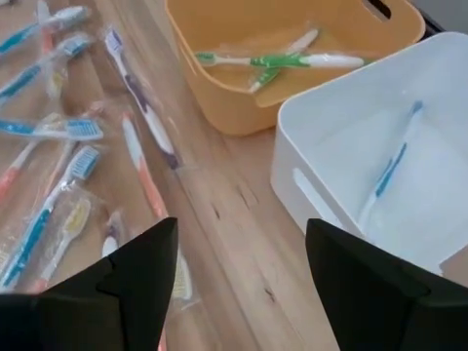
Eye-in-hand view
Estimate the left/right move needed to align the gripper with the white bin near (408, 175).
=> Measured sideways from the fingers, the position of the white bin near (408, 175) is 16.2 centimeters right.
i need the depth for the yellow bin near (292, 49)
=> The camera is separated from the yellow bin near (292, 49) by 34.4 centimeters.
How far sideways must you move the gripper to be aligned with the yellow bin near (292, 49)?
=> The left/right displacement of the yellow bin near (292, 49) relative to the tool tip is 7.5 centimeters right.
End effector frame, image vertical: up or down toward the yellow bin near (292, 49)?
=> Per the wrist feed, pointing the jaws at the yellow bin near (292, 49) needs a move up.
How far ahead, along the approach direction, is the white bin near (408, 175) from the gripper fingers?
=> The approach depth from the fingertips to the white bin near (408, 175) is about 16.6 centimeters.
